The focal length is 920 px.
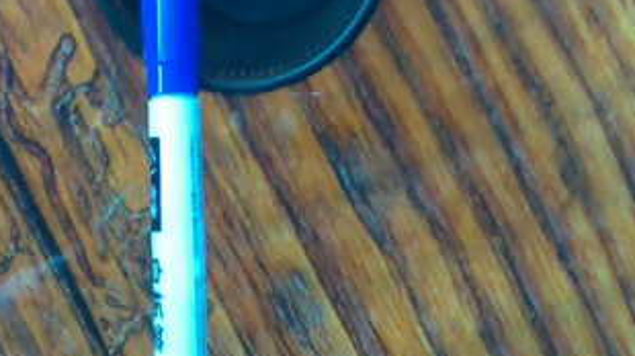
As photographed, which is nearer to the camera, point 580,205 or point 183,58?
point 183,58

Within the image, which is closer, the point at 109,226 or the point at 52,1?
the point at 52,1

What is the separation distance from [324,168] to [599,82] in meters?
0.109

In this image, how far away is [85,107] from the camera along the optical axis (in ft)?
1.232

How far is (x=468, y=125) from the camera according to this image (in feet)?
1.232

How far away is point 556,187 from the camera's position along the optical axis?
0.382m

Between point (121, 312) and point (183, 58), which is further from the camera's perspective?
point (121, 312)

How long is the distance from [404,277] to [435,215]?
0.097 ft

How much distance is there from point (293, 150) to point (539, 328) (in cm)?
12.5

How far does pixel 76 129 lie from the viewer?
37.9 centimetres

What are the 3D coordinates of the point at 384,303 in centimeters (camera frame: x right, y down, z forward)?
(2.7, 5.3, 39.9)

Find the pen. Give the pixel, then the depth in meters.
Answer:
(175, 209), 0.157 meters

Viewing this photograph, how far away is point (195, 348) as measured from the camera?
0.158 m

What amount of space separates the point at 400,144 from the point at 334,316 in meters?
0.080

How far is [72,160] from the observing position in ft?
1.255

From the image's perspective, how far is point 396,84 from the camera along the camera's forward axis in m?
0.371

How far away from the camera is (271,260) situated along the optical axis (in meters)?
0.394

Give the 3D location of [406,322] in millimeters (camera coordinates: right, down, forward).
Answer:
(37, 61, 401)
